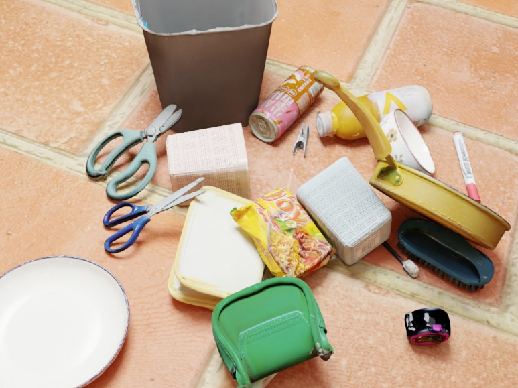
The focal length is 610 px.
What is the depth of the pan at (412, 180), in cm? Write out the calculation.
Edge pixels: (313, 73), (504, 234)
True span across the view ≈ 31.8 cm
Span in the image = √((504 − 313)² + (234 − 73)²) = 250 px
Depth = focal length × true span ÷ span in the image = 610 × 31.8 ÷ 250 = 77.6 cm
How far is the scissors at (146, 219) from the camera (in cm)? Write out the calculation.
Edge pixels: (105, 250), (204, 177)
True span across the view ≈ 16.7 cm
Span in the image = √((204 − 105)² + (250 − 177)²) = 123 px
Depth = focal length × true span ÷ span in the image = 610 × 16.7 ÷ 123 = 82.8 cm
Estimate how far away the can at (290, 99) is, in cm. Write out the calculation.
Edge pixels: (314, 71), (252, 133)
True span across the view ≈ 14.4 cm
Span in the image = √((314 − 252)² + (133 − 71)²) = 88 px
Depth = focal length × true span ÷ span in the image = 610 × 14.4 ÷ 88 = 99.8 cm
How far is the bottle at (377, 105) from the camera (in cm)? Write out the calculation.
Edge pixels: (316, 126), (431, 102)
True span across the view ≈ 19.0 cm
Span in the image = √((431 − 316)² + (126 − 102)²) = 117 px
Depth = focal length × true span ÷ span in the image = 610 × 19.0 ÷ 117 = 99.1 cm
